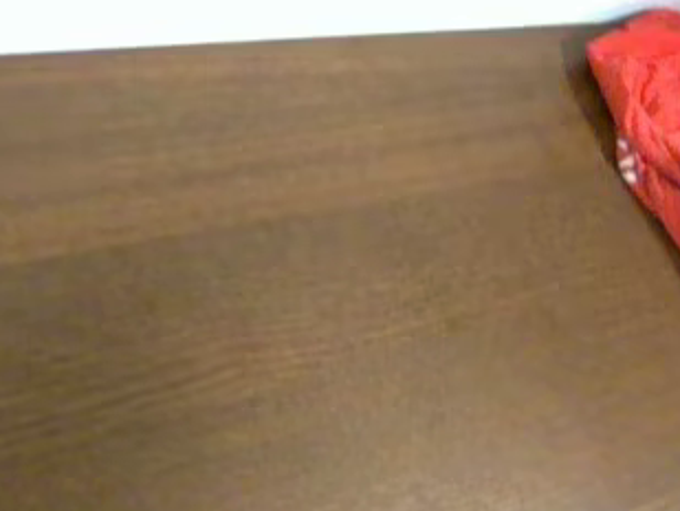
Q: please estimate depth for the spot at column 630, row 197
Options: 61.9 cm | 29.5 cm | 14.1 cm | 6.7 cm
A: 61.9 cm
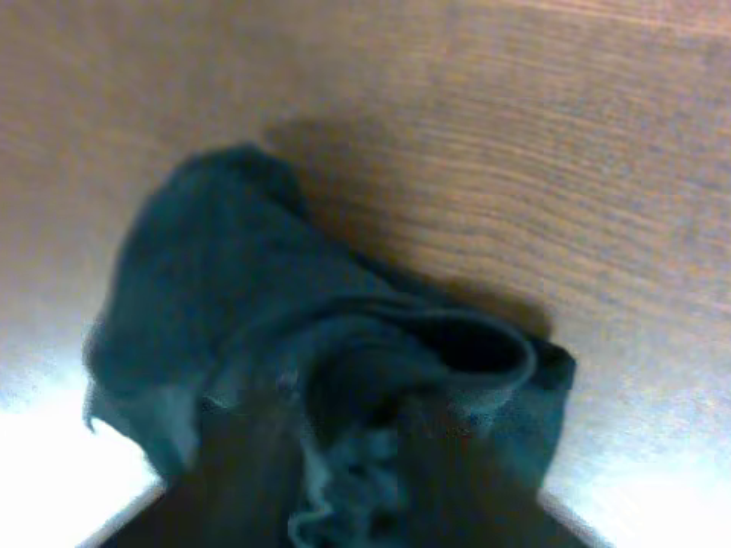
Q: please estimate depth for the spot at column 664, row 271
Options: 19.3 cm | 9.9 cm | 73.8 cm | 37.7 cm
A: 19.3 cm
